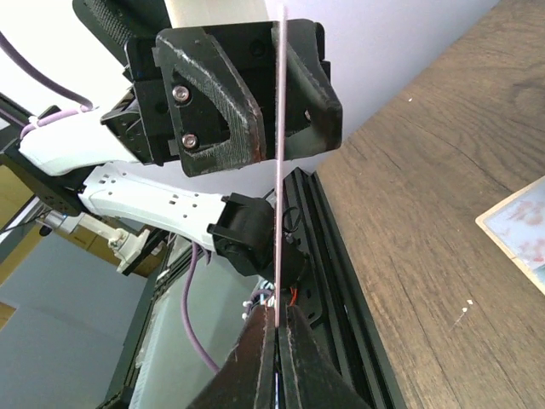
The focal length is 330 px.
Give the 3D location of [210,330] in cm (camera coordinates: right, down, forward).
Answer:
(-10.8, 22.6, 59.6)

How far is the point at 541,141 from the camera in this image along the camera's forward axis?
327 mm

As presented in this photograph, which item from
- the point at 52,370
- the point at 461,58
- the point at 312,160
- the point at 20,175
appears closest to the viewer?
the point at 20,175

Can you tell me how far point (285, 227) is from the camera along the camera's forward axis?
0.618 metres

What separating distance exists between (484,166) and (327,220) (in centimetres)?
23.2

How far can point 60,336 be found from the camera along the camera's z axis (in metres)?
2.568

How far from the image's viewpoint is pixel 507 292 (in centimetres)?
27.0

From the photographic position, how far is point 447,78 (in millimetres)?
511

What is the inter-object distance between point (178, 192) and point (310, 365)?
1.313 ft

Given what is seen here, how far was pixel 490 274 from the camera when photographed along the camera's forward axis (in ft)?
0.946

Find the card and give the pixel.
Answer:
(278, 170)

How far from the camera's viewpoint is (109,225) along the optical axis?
1346 mm

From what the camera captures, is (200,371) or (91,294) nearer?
(200,371)

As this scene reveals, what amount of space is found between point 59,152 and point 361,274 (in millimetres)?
382

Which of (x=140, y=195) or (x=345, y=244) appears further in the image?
(x=345, y=244)

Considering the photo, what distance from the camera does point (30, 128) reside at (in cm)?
39.0

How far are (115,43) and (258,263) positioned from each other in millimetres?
292

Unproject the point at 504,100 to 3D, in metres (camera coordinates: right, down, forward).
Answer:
(0.281, -0.125, 0.395)
